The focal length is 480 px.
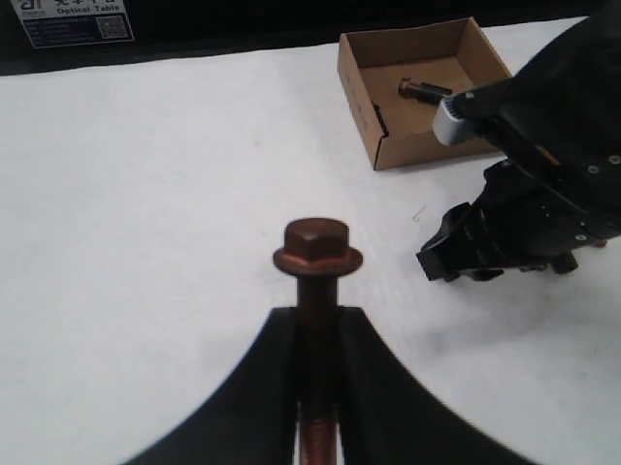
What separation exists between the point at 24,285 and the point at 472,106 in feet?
1.19

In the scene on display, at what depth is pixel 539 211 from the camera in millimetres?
266

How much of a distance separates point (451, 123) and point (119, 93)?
0.38 meters

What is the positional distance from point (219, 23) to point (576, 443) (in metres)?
0.55

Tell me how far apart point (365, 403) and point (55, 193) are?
1.442 ft

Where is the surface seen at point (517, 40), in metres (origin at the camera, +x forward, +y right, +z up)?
(0.574, 0.245, 0.205)

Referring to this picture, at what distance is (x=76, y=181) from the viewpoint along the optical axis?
447mm

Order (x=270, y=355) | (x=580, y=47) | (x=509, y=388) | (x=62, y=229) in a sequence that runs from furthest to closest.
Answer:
(x=62, y=229) → (x=509, y=388) → (x=580, y=47) → (x=270, y=355)

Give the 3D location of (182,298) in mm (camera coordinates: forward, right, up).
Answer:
(386, -103, -70)

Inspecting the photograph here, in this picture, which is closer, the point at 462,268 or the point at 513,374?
the point at 462,268

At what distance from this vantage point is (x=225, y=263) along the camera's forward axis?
1.326 ft

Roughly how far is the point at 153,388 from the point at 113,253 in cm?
12.3

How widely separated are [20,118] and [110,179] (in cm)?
13.0

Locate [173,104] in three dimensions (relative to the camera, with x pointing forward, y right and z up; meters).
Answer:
(0.505, -0.145, 0.114)

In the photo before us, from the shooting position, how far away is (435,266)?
0.33 m

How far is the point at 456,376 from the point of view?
1.170ft

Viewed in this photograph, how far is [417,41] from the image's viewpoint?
1.702 ft

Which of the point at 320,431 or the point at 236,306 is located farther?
the point at 236,306

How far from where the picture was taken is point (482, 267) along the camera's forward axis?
29.9 cm

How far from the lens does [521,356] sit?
0.37 metres

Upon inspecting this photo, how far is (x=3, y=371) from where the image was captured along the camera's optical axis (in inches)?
13.84

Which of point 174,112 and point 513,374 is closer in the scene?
point 513,374

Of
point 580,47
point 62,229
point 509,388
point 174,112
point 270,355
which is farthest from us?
point 174,112
